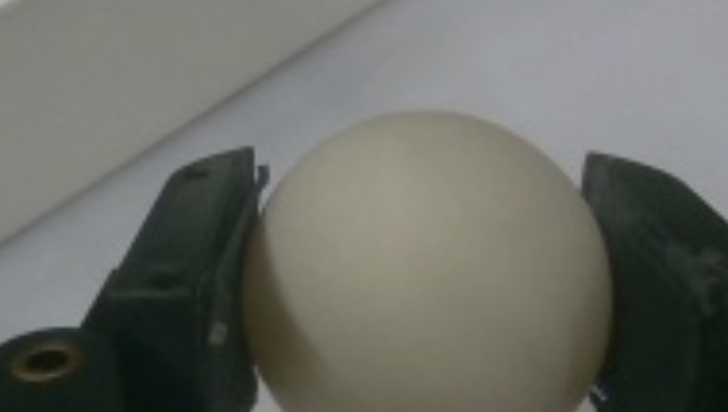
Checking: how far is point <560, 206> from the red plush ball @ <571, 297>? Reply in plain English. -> This image doesn't seem to have a red plush ball in it.
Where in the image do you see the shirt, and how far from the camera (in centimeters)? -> I can't tell, because I don't see any shirt.
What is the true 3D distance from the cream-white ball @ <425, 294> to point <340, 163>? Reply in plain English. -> It comes to 1.7cm.
